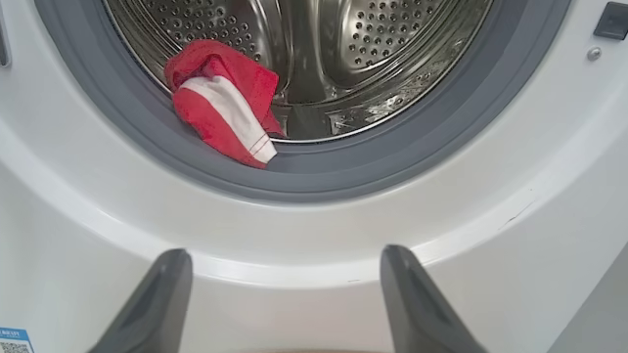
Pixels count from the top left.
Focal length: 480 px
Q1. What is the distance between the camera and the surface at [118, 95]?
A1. The surface at [118, 95] sits about 12.4 inches away.

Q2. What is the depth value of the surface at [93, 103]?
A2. Approximately 12.5 inches.

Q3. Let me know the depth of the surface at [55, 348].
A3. Approximately 16.9 inches.

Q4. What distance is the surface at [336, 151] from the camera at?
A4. 15.3 inches.

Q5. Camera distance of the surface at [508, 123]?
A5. Approximately 13.5 inches.

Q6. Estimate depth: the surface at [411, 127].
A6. Its depth is about 14.4 inches.

